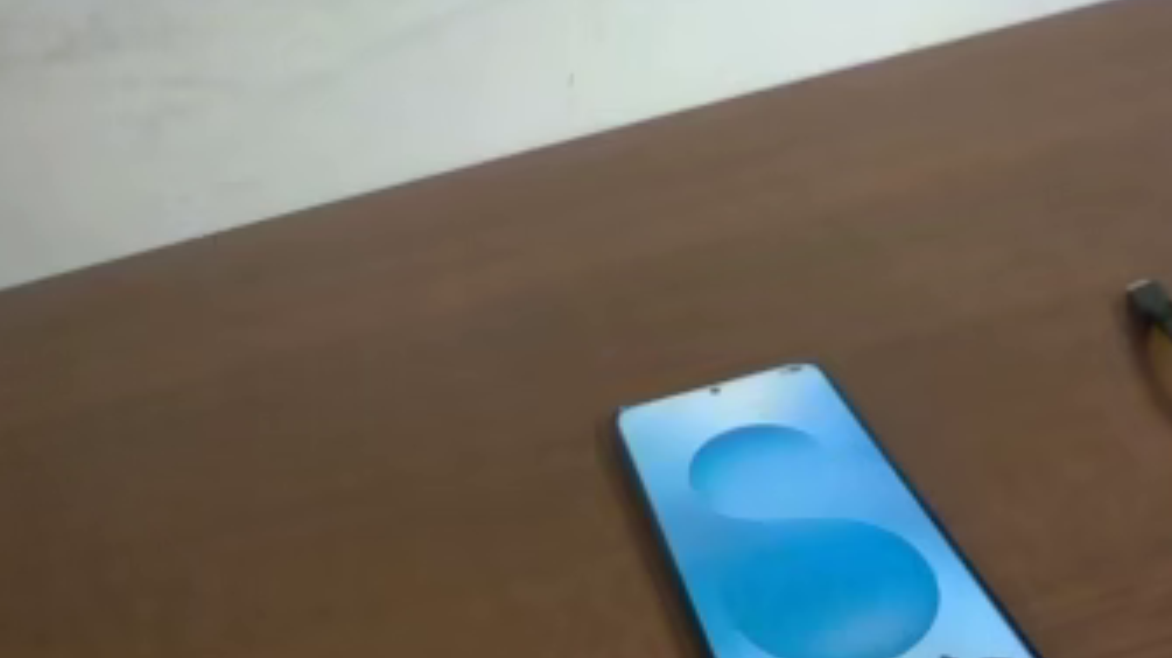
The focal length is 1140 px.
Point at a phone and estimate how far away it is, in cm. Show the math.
Location: (834, 589)
Edges: (697, 620), (937, 522)
Apparent size = sqrt((937 - 697)^2 + (620 - 522)^2) = 259 px
True size ≈ 7.5 cm
Distance = focal length * true size / apparent size = 1140 * 7.5 / 259 = 33.0 cm
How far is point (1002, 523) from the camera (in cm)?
32.6
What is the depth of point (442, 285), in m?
0.526
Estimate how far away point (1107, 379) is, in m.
0.367
